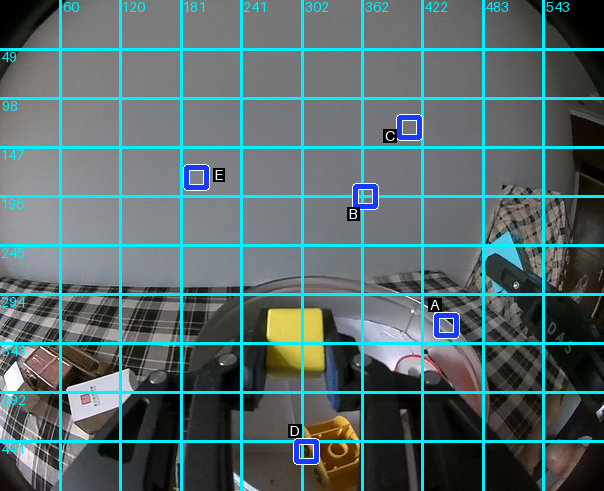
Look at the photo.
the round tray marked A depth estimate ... 8.4in
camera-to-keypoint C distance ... 13.2in
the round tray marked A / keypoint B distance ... 9.7in
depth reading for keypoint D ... 4.8in
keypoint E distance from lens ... 11.4in
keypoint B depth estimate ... 14.6in
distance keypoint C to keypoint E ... 14.6in
